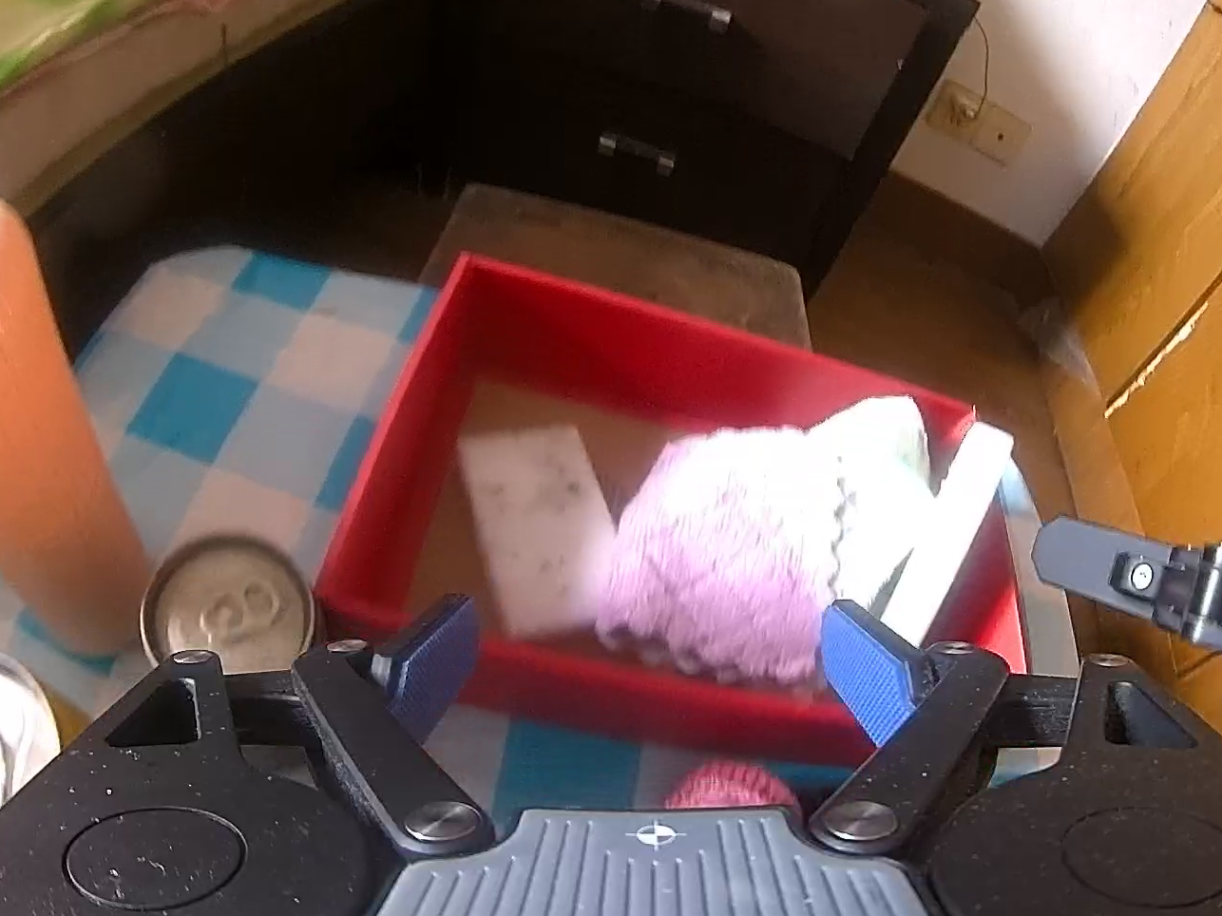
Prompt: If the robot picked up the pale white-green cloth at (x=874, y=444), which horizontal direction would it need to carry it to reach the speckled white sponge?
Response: left

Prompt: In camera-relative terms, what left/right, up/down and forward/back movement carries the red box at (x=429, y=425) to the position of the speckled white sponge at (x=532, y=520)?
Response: 4.6 cm to the right, then 4.0 cm down, then 0.3 cm back

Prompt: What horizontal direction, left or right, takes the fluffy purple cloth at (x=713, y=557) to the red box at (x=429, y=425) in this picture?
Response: left

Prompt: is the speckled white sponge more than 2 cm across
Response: yes

